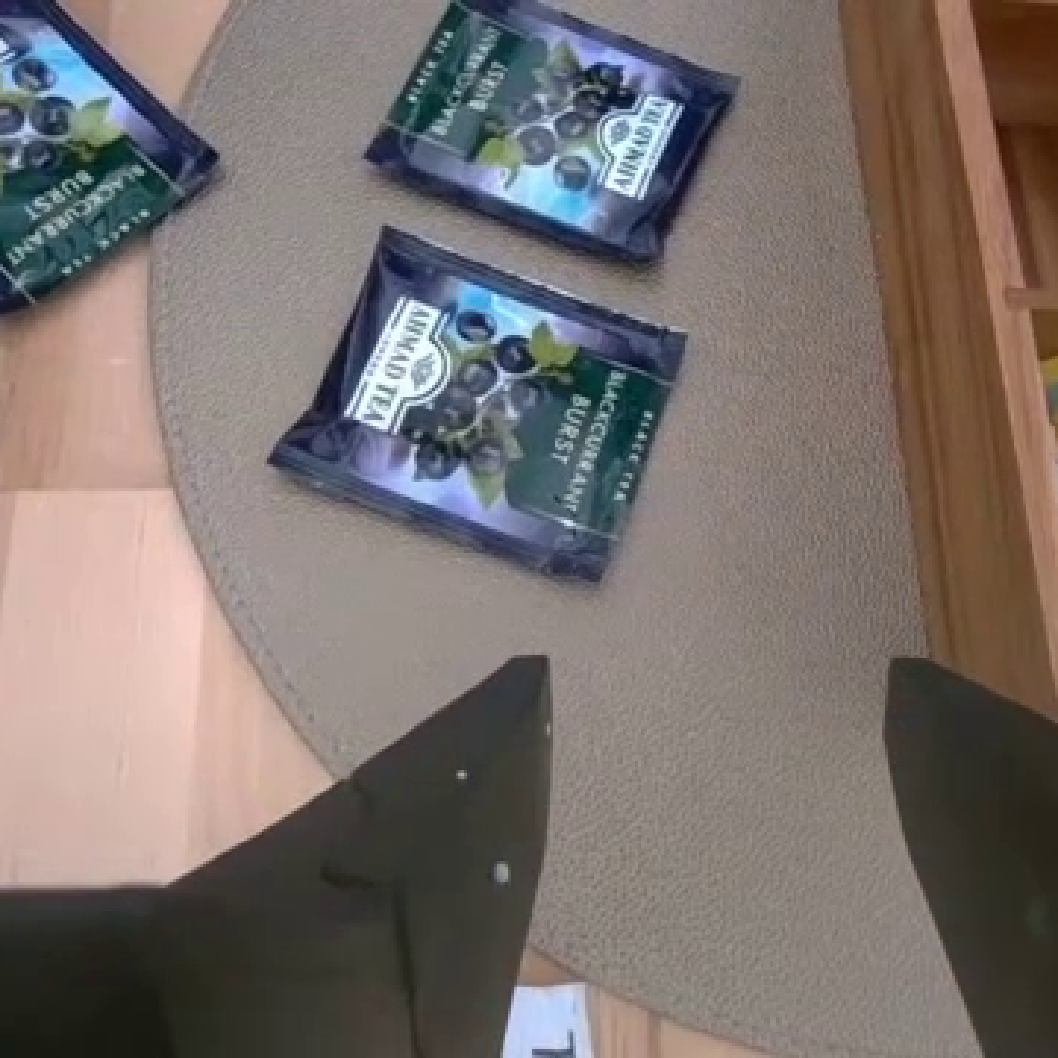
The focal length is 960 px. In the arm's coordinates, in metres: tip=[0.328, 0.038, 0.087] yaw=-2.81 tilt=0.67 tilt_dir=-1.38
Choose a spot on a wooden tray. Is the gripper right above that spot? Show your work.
Wooden tray: pixel (900, 354)
Where the gripper would land: (642, 758)
Error right in the image ≈ 0.063 m
Error up in the image ≈ 0.096 m
Image right, in the arm's axes = (cos(yaw), sin(yaw)) = (cos(-2.81), sin(-2.81)) = (-0.946, -0.326)
Image up, in the arm's axes = (-sin(yaw), cos(yaw)) = (0.326, -0.946)
Move = error right × image right + error up × image up = 0.063 × (-0.946, -0.326) + 0.096 × (0.326, -0.946) = (-0.028, -0.111) m
Goal = tip + move = (0.328, 0.038) + (-0.028, -0.111) = (0.300, -0.073) m
Length of the move = √((-0.028)² + (-0.111)²) = 0.114 m
Lined up (within 0.02 m)? 0.114 ≥ 0.02, so no
